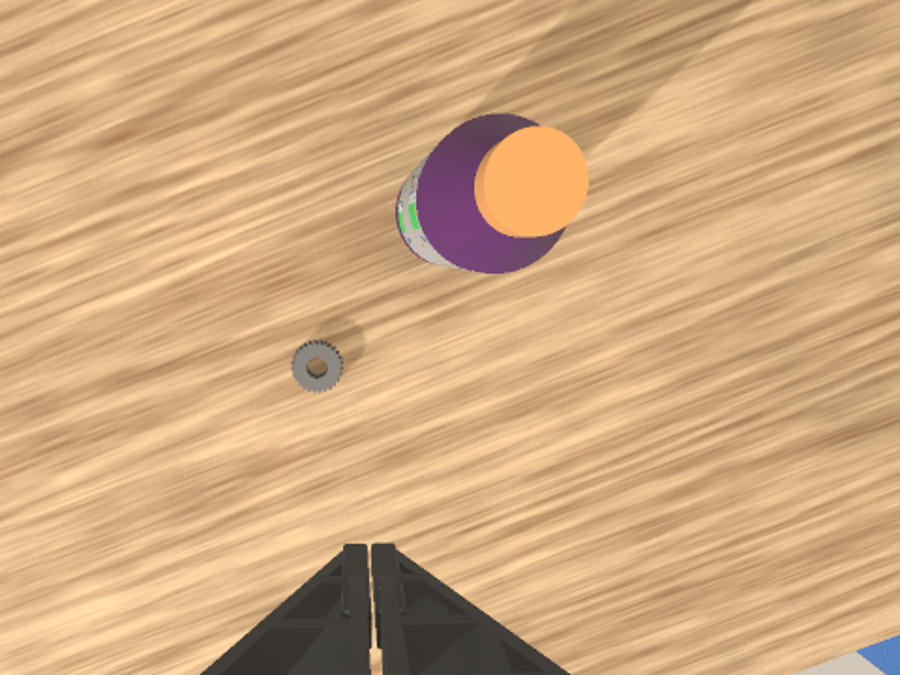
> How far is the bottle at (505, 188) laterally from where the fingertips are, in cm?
About 3.9 cm to the right, I think.
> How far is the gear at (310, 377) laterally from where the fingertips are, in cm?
About 2.5 cm to the left, I think.
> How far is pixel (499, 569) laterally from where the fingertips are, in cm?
About 8.0 cm to the right, I think.
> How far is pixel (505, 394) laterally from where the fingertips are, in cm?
About 7.9 cm to the right, I think.
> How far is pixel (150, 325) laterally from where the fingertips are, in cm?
About 10.7 cm to the left, I think.
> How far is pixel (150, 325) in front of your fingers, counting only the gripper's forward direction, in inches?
Roughly 7.4 in.
